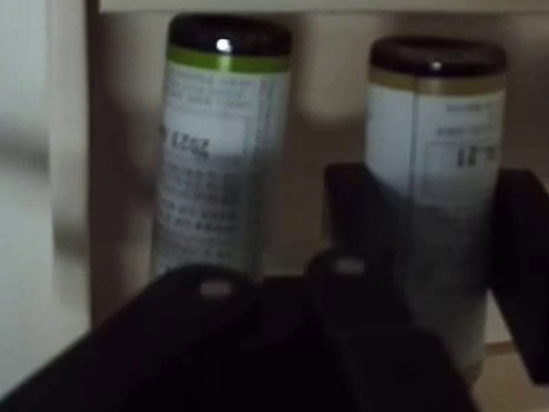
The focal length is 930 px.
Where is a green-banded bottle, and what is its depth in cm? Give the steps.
Pixel: (218, 161)
Opposite edges: (161, 143), (280, 151)
Size in pixels = √((280 - 161)² + (151 - 143)²) = 119 px
Real size ≈ 2.1 cm
Distance = focal length · real size / size in pixels = 930 · 2.1 / 119 = 16.4 cm
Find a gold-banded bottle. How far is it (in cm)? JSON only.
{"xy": [438, 171], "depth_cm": 15.1}
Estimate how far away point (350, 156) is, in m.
0.197
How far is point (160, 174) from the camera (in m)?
0.170
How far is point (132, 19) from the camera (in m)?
0.179
